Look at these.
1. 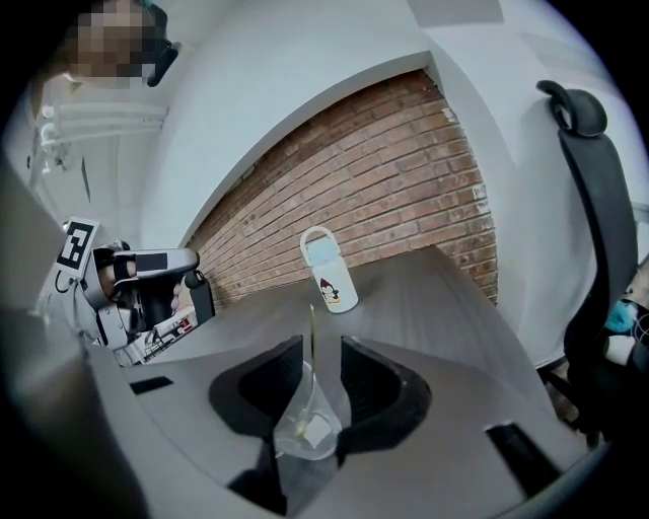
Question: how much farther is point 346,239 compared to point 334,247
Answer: 285mm

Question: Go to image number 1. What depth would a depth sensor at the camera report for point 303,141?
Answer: 572mm

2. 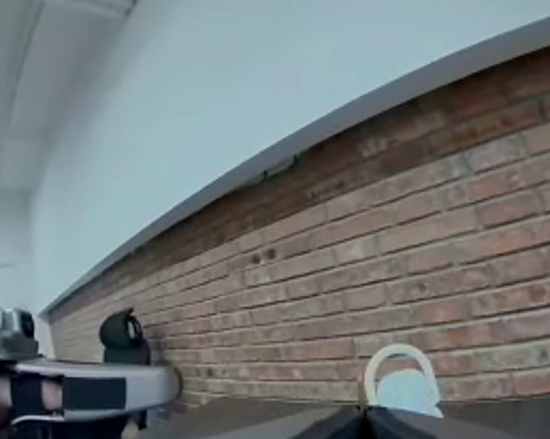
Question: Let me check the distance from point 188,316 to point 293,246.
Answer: 635mm

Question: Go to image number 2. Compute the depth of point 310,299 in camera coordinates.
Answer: 835mm

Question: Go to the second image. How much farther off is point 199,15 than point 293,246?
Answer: 231mm

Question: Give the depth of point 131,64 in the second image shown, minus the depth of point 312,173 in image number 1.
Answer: 951mm

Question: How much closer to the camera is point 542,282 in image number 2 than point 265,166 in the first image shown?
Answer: 242mm

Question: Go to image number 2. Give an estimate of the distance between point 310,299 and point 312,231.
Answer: 181mm

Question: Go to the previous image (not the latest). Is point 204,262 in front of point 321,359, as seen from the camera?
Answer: nope

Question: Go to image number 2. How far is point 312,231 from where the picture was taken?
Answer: 841mm

